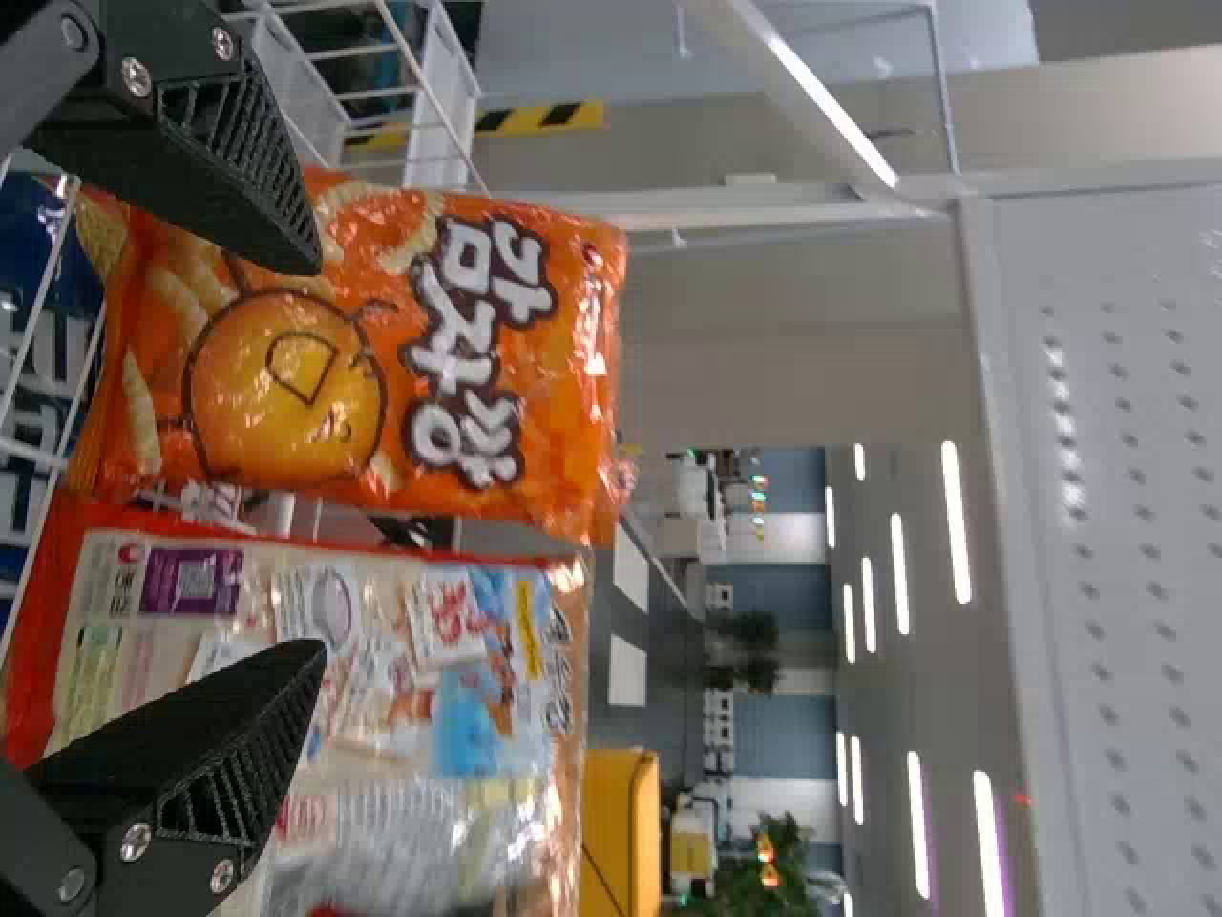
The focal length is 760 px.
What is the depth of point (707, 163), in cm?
181.8
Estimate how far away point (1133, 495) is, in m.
0.310
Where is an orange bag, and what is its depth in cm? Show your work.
Location: (365, 354)
Edge pixels: (107, 324), (616, 372)
Size in pixels = √((616 - 107)² + (372 - 324)²) = 511 px
Physical size ≈ 20.9 cm
Distance = focal length × physical size / size in pixels = 760 × 20.9 / 511 = 31.1 cm
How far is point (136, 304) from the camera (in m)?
0.280
